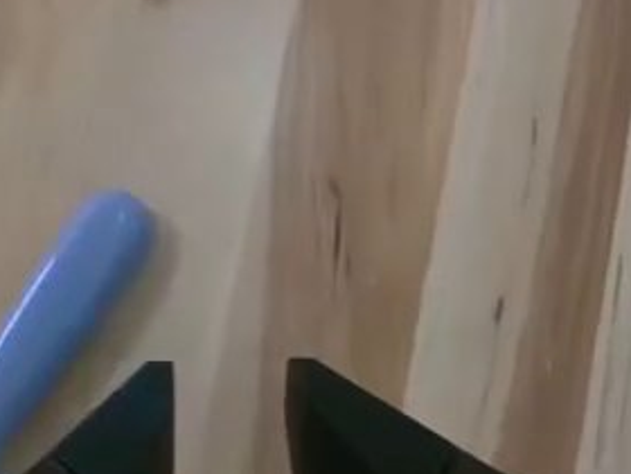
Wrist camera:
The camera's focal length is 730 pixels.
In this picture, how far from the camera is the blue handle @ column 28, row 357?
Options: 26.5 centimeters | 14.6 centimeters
14.6 centimeters
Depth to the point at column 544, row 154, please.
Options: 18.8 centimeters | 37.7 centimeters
18.8 centimeters
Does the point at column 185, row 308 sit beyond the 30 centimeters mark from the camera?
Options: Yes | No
No
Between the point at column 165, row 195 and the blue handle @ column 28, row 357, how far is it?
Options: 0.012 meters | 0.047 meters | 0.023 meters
0.047 meters
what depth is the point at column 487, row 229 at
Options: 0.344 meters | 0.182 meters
0.182 meters
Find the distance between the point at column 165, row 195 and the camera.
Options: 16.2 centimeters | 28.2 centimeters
16.2 centimeters
